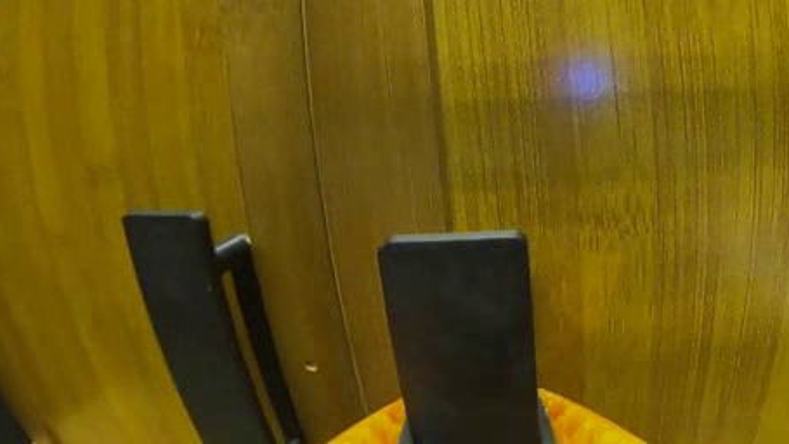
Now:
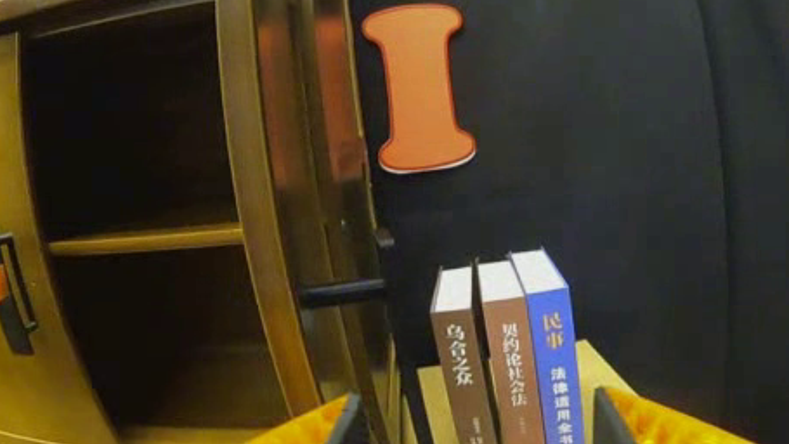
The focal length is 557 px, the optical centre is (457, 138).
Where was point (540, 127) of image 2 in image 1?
out of view
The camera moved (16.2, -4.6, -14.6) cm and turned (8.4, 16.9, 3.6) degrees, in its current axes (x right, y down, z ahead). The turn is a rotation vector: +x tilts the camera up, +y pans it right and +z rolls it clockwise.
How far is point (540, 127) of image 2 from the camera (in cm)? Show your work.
In image 1: out of view, so can't triangulate
Estimated depth ≈ 93.4 cm
